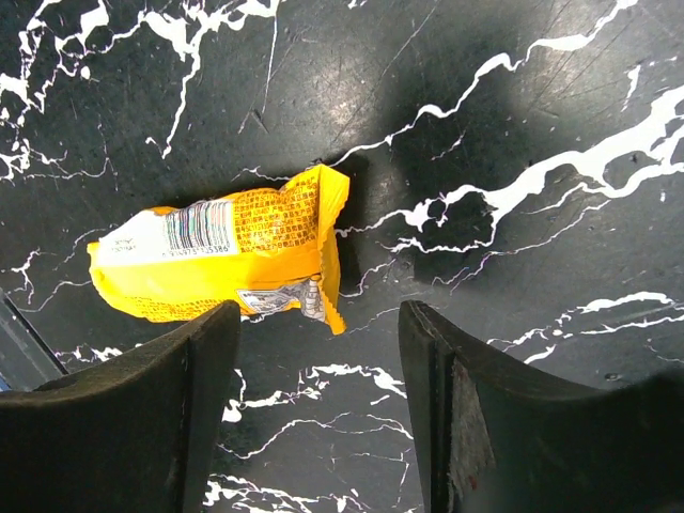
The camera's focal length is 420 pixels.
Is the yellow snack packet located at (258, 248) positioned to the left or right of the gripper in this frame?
left
